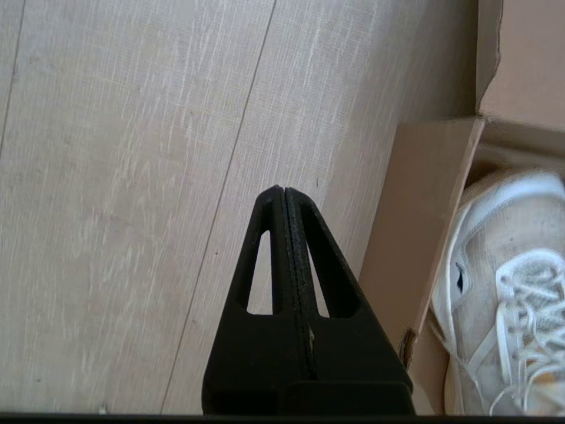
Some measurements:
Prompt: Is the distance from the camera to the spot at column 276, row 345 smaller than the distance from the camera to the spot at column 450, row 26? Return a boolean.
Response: True

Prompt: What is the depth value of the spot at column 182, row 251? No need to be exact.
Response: 0.36 m.

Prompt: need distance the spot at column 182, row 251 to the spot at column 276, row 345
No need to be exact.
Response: 0.30 m.

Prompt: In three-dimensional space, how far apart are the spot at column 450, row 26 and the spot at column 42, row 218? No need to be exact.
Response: 0.42 m.

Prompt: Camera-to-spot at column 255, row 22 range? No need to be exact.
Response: 0.34 m.

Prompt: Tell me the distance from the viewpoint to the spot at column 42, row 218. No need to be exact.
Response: 0.34 m.

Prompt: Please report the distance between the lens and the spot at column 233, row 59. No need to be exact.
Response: 0.35 m.

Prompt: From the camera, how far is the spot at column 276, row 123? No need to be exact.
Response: 0.36 m.

